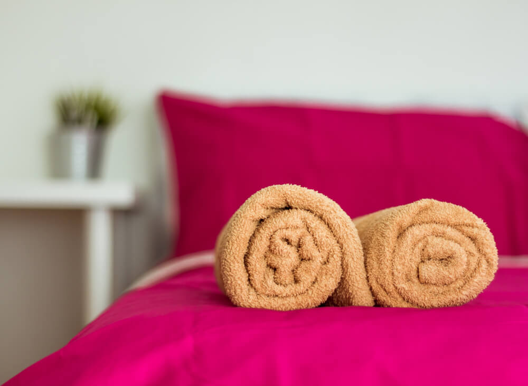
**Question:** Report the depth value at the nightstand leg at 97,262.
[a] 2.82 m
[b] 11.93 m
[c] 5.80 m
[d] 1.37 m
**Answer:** d

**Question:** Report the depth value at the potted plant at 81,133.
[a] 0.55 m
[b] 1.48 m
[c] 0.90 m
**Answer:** b

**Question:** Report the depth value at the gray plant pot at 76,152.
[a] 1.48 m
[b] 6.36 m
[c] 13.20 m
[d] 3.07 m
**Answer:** a

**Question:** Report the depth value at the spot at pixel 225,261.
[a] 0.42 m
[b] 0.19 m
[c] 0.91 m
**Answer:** c

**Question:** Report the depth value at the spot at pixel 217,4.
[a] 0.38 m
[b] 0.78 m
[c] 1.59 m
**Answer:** c

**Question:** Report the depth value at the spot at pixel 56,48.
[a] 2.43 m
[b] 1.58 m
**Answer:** b

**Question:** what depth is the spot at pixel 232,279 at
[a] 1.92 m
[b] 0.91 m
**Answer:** b

